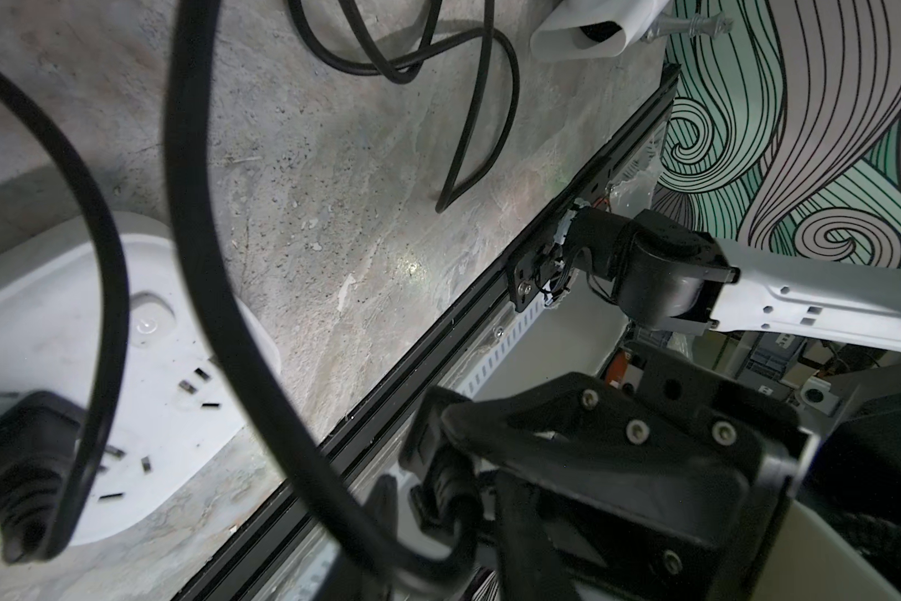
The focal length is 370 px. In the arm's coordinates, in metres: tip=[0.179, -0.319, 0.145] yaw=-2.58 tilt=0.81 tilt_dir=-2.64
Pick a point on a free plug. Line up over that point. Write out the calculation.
Free plug: pixel (436, 472)
Going straight down, the gripper lands at: (238, 288)
Error right in the image ~ 0.002 m
Error up in the image ~ -0.001 m
Image right, in the arm's axes = (cos(yaw), sin(yaw)) = (cos(-2.58), sin(-2.58)) = (-0.846, -0.533)
Image up, in the arm's axes = (-sin(yaw), cos(yaw)) = (0.533, -0.846)
Move = error right * image right + error up * image up = 0.002 * (-0.846, -0.533) + (-0.001) * (0.533, -0.846) = (-0.002, 0.000) m
Target = tip + move = (0.179, -0.319) + (-0.002, 0.000) = (0.177, -0.319) m
Length of the move = sqrt((-0.002)**2 + 0.000**2) = 0.002 m
Lined up before the move (within 0.02 m)? 0.002 < 0.02, so yes
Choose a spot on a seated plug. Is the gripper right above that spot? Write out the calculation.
Seated plug: pixel (8, 472)
Going straight down, the gripper lands at: (238, 288)
Error right in the image ~ -0.077 m
Error up in the image ~ 0.001 m
Image right, in the arm's axes = (cos(yaw), sin(yaw)) = (cos(-2.58), sin(-2.58)) = (-0.846, -0.533)
Image up, in the arm's axes = (-sin(yaw), cos(yaw)) = (0.533, -0.846)
Move = error right * image right + error up * image up = -0.077 * (-0.846, -0.533) + 0.001 * (0.533, -0.846) = (0.066, 0.040) m
Target = tip + move = (0.179, -0.319) + (0.066, 0.040) = (0.245, -0.279) m
Length of the move = sqrt(0.066**2 + 0.040**2) = 0.077 m
Lined up (within 0.02 m)? 0.077 >= 0.02, so no
